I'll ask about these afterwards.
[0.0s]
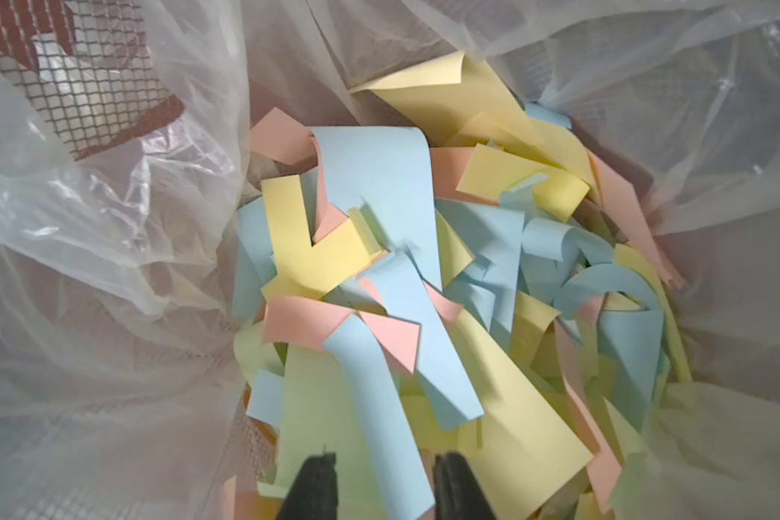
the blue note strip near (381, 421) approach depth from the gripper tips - 2.2 inches
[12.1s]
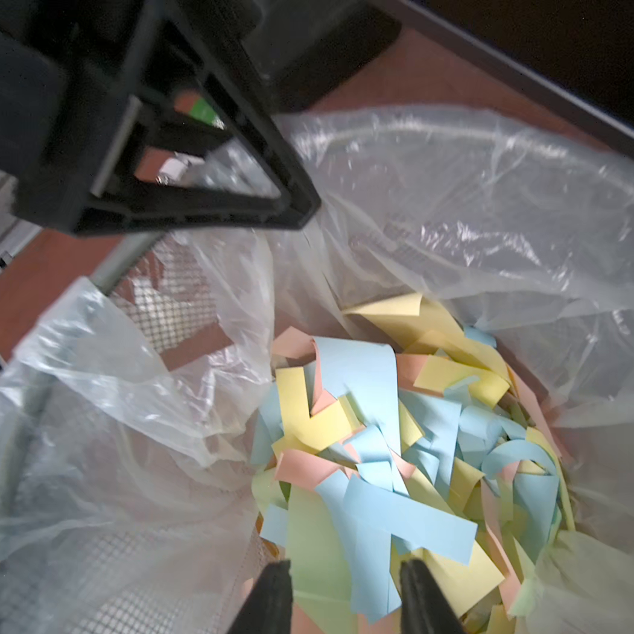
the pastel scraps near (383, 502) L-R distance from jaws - right by 0.7 inches
